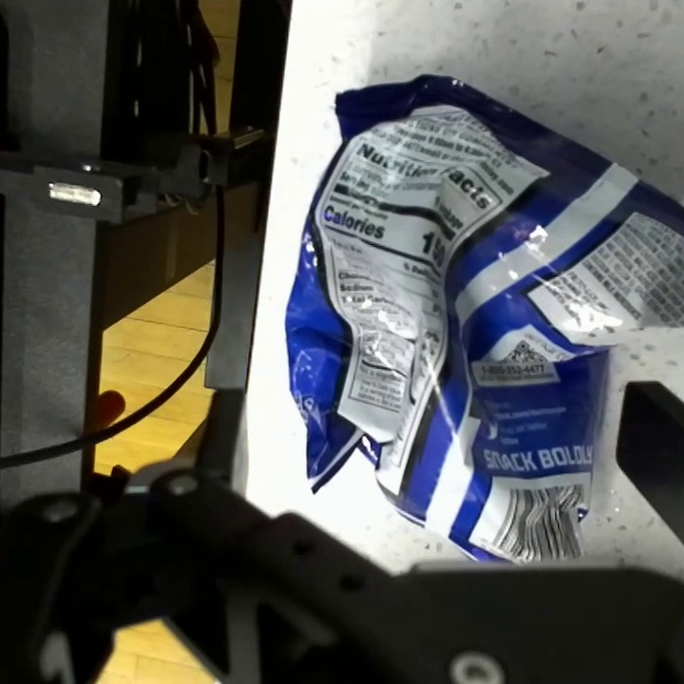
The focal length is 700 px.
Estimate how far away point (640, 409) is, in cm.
15.2
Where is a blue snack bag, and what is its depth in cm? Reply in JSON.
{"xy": [498, 253], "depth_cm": 18.5}
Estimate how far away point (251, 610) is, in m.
0.096
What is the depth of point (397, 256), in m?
0.186
